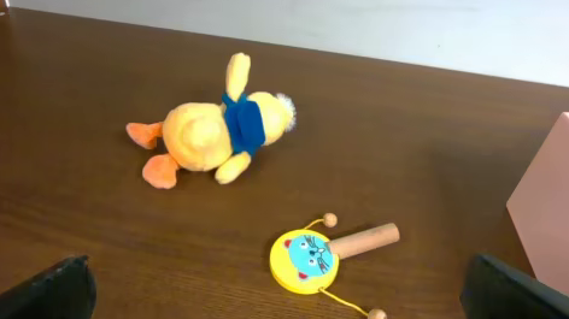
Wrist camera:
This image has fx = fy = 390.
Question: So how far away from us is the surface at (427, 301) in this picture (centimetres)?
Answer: Close to 28.0 centimetres.

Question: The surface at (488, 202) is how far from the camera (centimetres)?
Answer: It's roughly 36.6 centimetres from the lens.

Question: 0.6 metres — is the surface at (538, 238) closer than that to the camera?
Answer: Yes.

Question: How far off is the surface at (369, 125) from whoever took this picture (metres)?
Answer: The surface at (369, 125) sits about 0.450 metres away.

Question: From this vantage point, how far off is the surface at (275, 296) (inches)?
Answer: Depth: 10.7 inches.

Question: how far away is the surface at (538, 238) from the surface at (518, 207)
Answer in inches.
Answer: ~1.7 inches

